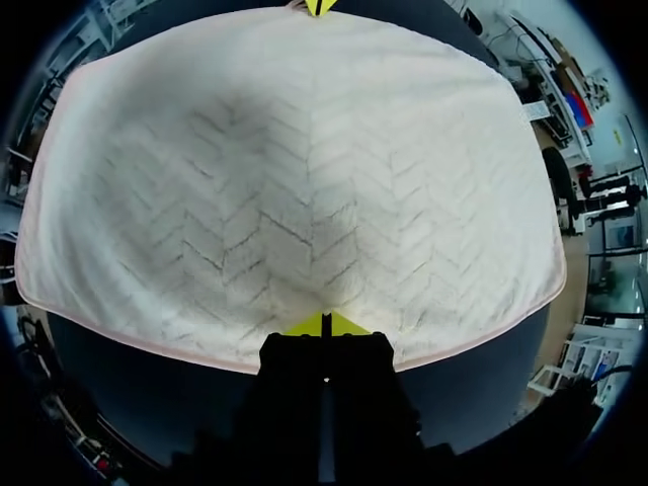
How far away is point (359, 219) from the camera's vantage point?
0.123 m

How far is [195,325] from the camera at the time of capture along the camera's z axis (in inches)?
4.02

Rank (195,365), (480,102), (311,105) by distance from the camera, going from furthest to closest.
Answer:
1. (480,102)
2. (311,105)
3. (195,365)

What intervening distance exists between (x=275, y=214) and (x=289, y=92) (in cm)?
9.3

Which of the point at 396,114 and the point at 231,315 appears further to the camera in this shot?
the point at 396,114

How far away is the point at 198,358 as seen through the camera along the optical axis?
0.100 m

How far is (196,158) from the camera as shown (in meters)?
0.113

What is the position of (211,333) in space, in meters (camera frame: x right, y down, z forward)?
(-0.070, 0.055, 0.103)

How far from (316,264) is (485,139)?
19.8 cm

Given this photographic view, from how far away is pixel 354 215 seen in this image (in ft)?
0.405

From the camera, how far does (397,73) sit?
0.464 ft

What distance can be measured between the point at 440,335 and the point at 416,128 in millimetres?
152

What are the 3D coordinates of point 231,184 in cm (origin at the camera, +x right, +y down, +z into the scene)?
(-5.8, -3.3, 11.5)

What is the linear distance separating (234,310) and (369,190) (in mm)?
106

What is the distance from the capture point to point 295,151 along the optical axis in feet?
0.402

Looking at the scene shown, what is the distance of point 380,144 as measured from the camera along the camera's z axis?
13.1 cm

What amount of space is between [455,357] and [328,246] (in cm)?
13.3

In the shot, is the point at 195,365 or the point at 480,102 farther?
the point at 480,102

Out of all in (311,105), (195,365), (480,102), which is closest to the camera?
(195,365)

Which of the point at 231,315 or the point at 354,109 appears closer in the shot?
the point at 231,315

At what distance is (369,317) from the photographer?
0.384 feet

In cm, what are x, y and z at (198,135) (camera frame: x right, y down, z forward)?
(-9.0, -7.3, 11.5)

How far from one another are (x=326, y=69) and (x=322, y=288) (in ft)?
0.545
